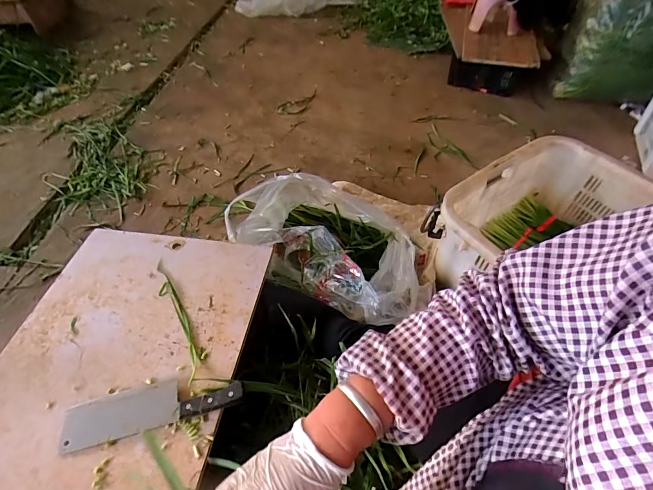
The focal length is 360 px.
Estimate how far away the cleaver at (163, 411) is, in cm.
55.2
